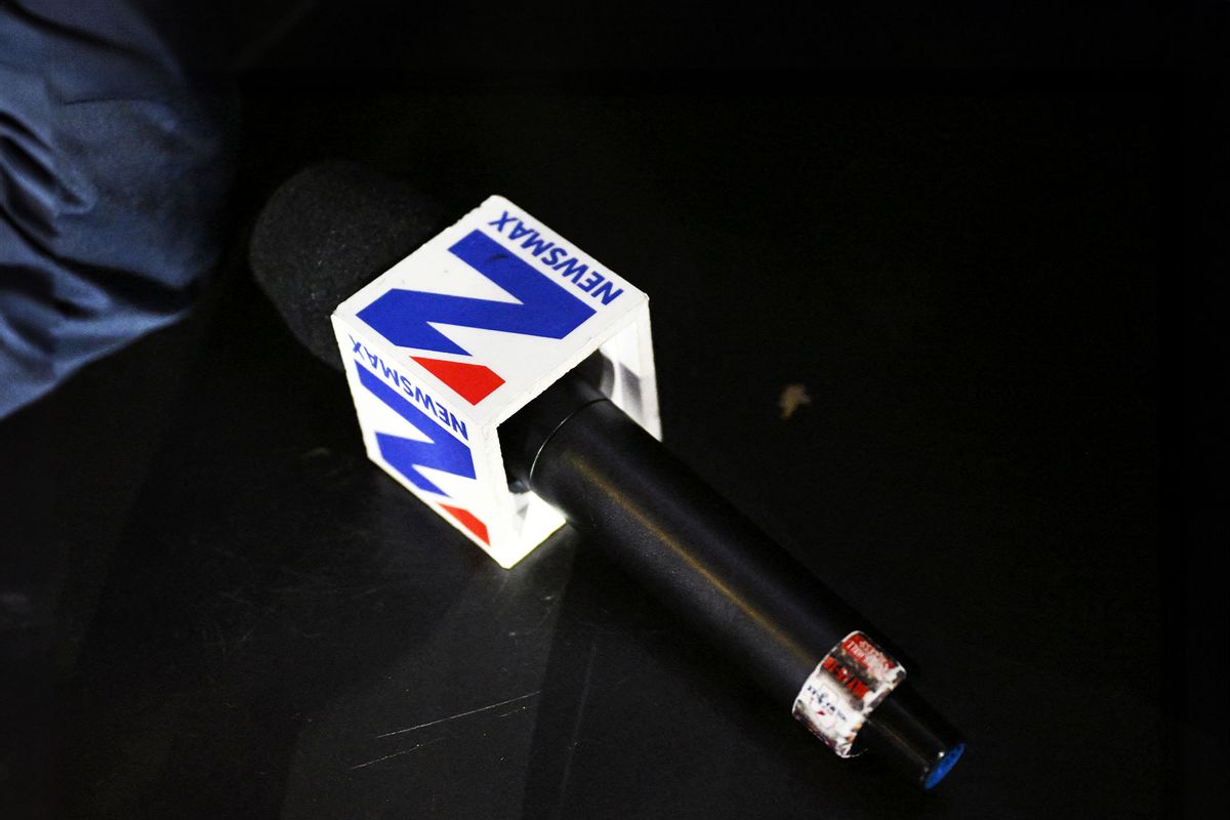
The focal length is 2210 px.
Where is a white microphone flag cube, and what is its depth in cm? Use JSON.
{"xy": [487, 363], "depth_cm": 58.5}
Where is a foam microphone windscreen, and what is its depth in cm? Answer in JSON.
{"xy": [332, 242], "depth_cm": 61.7}
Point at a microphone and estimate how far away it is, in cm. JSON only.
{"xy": [619, 487], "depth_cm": 58.3}
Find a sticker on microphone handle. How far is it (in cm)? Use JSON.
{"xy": [847, 691], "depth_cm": 55.8}
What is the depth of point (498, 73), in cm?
73.0
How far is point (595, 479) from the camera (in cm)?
58.5
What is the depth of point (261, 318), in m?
0.678
